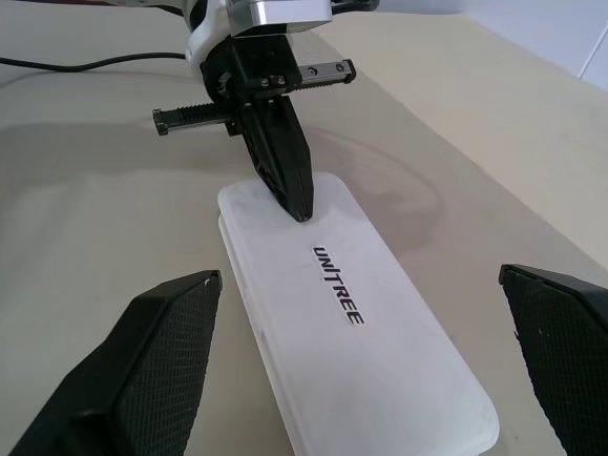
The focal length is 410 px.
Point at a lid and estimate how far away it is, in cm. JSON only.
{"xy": [316, 314], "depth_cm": 20.8}
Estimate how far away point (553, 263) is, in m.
0.301
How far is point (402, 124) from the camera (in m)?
0.417
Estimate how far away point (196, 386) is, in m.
0.085
